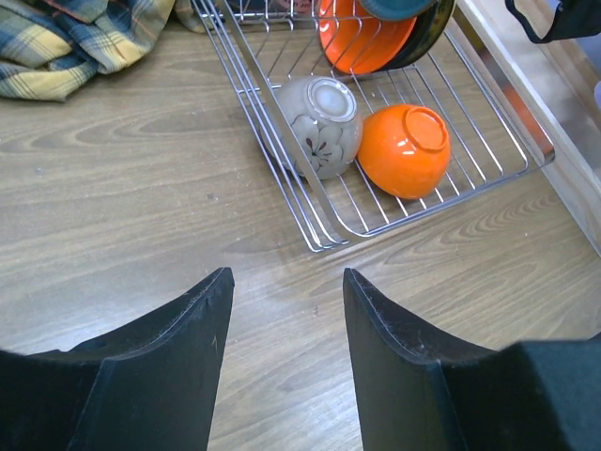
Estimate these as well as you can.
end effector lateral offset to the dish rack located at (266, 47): 41 mm left
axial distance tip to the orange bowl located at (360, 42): 393 mm
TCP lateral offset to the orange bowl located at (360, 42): 78 mm right
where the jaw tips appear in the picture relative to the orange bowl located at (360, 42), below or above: below
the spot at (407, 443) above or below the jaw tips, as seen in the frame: below
